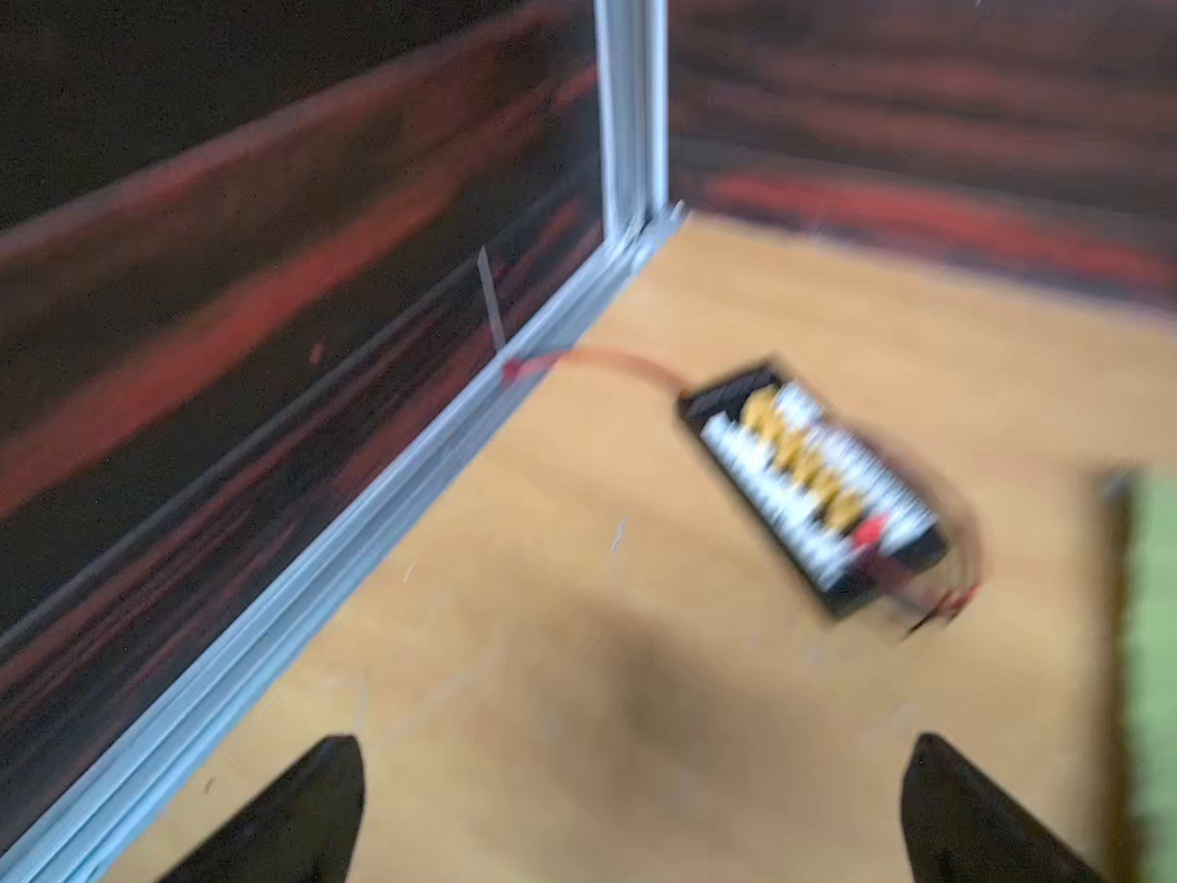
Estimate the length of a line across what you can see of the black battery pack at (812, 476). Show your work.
Real span: about 6.9 cm
Endpoints: (757, 519), (862, 439)
Span in the image = sqrt((862 - 757)^2 + (519 - 439)^2) = 132 px
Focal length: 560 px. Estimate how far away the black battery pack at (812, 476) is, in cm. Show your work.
Distance from the camera = focal length * real span / span in the image = 560 * 6.9 / 132 = 29.3 cm
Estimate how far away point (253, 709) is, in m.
0.235
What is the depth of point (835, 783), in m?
0.208
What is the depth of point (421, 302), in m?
0.355
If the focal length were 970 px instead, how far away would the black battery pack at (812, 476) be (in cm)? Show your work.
Distance from the camera = focal length * real span / span in the image = 970 * 6.9 / 132 = 50.7 cm
